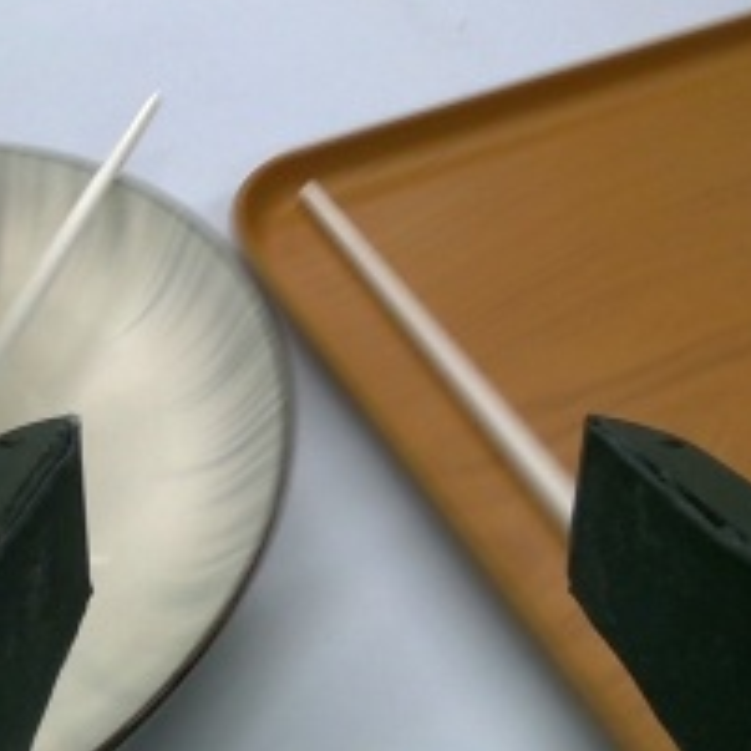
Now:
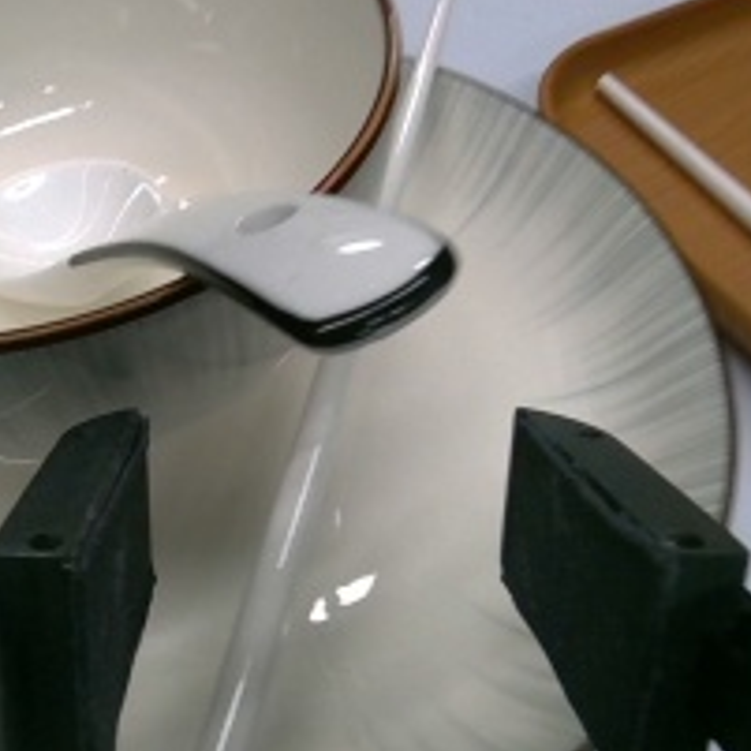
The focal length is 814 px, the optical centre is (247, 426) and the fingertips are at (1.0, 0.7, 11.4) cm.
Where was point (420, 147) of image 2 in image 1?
[103, 249]
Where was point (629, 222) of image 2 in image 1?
[252, 314]
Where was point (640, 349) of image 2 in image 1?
[245, 428]
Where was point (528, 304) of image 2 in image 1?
[180, 387]
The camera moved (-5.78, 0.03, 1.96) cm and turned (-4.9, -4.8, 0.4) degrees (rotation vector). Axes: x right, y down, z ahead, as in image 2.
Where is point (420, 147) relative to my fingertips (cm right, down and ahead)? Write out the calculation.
Same point in image 1: (103, 249)
Lens distortion: small
With the camera's turn undone = (103, 249) rotated by (4.9, 4.8, -0.4) degrees = (169, 178)
Shift in x = 169 - 420 = -251 px
Pixels from centre = 169 - 247 = -78 px
Depth = (focal length · move right - pixels from centre · move ahead) / shift = (814 · (-5.78) - (-78) · 1.96) / (-251) = (-4704.92 - (-152.88)) / (-251) = -4552.04 / (-251) = 18.1 cm
Right of the camera = (x - centre x) · depth / focal length = (420 - 247) · 18.1 / 814 = 3.8 cm
Down from the camera = (y - centre y) · depth / focal length = (147 - 426) · 18.1 / 814 = -6.2 cm
From the fingertips = (right, down, depth) - fingertips = (3.8, -6.2, 18.1) - (1.0, 0.7, 11.4) = (2.8, -6.9, 6.7) cm
Between the fingers? no
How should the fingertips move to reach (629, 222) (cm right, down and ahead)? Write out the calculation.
Same point in image 1: (252, 314)
Lens distortion: small
With the camera's turn undone = (252, 314) rotated by (4.9, 4.8, -0.4) degrees = (320, 241)
Shift in x = 320 - 629 = -309 px
Pixels from centre = 320 - 247 = 73 px
Depth = (focal length · move right - pixels from centre · move ahead) / shift = (814 · (-5.78) - 73 · 1.96) / (-309) = (-4704.92 - 143.08) / (-309) = -4848 / (-309) = 15.7 cm
Right of the camera = (x - centre x) · depth / focal length = (629 - 247) · 15.7 / 814 = 7.4 cm
Down from the camera = (y - centre y) · depth / focal length = (222 - 426) · 15.7 / 814 = -3.9 cm
From the fingertips = (right, down, depth) - fingertips = (7.4, -3.9, 15.7) - (1.0, 0.7, 11.4) = (6.4, -4.6, 4.3) cm
Between the fingers? no
